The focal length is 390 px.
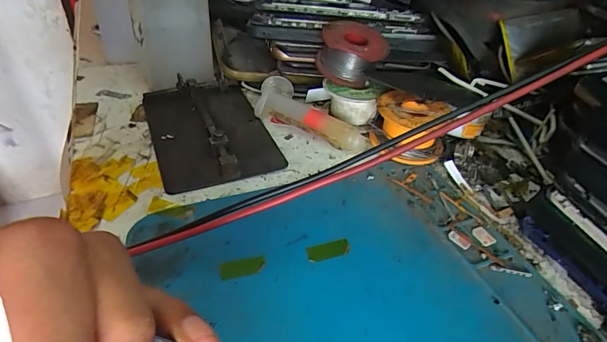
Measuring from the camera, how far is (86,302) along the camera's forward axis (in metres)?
0.088

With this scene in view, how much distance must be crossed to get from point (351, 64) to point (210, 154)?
123mm

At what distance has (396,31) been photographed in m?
0.324

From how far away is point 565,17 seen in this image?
334 mm

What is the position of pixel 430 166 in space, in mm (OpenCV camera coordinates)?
(88, -3, 269)

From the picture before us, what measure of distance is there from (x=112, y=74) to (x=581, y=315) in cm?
37.8

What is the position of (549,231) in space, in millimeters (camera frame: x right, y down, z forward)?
(143, 35, 225)

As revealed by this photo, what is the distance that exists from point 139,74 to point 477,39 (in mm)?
302

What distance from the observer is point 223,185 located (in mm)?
241

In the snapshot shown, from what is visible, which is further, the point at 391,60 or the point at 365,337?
the point at 391,60

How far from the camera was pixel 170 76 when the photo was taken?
0.320 meters

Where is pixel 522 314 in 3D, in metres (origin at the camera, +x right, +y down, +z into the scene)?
(0.105, 0.069, 0.186)

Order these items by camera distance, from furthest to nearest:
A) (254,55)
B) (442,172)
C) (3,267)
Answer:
(254,55) → (442,172) → (3,267)

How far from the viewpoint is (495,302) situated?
0.627ft

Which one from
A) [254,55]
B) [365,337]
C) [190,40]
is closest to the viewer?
[365,337]

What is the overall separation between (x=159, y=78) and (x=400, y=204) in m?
0.225

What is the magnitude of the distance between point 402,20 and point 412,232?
0.186m

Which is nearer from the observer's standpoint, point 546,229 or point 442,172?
point 546,229

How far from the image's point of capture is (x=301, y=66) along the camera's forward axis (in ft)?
1.044

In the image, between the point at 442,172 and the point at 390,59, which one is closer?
the point at 442,172

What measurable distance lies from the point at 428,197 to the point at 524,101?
0.130 meters

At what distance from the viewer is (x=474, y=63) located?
0.305 metres

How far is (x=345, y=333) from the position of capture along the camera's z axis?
17.5cm
